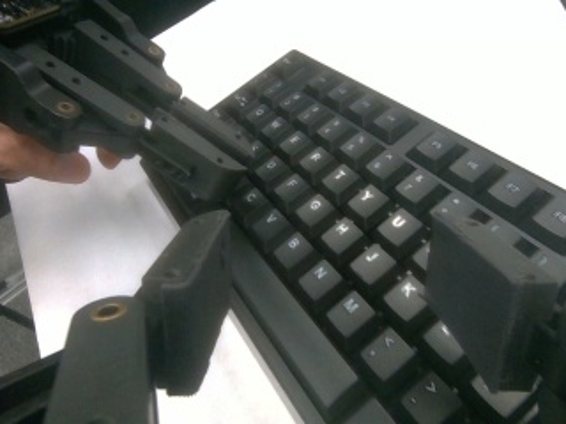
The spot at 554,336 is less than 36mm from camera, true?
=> No.
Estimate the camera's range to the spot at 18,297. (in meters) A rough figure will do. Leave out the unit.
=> 1.13
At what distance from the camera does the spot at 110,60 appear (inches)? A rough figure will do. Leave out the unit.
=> 7
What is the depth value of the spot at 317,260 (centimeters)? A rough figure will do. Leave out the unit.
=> 16
